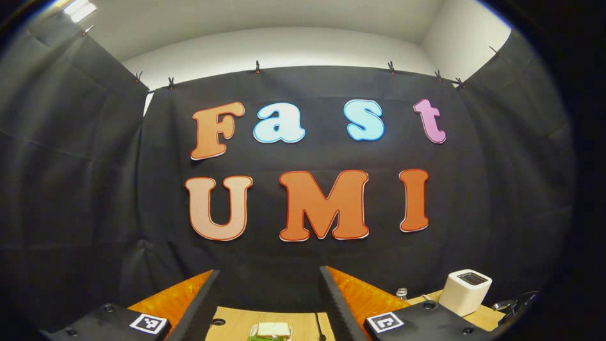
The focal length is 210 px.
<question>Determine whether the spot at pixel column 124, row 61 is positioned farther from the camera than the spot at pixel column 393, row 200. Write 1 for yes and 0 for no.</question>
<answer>1</answer>
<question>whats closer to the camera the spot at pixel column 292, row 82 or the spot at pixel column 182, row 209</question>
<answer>The spot at pixel column 182, row 209</answer>
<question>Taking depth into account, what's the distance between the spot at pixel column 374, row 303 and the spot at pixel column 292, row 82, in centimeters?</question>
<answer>107.6 centimetres</answer>
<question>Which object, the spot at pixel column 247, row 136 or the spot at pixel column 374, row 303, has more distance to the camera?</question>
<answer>The spot at pixel column 247, row 136</answer>
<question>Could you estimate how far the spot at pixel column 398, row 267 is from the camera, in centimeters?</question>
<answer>69.9 centimetres</answer>
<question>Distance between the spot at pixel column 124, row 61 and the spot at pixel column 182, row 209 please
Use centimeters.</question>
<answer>289.9 centimetres</answer>
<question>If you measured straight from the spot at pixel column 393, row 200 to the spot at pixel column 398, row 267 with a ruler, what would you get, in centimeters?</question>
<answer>32.9 centimetres</answer>
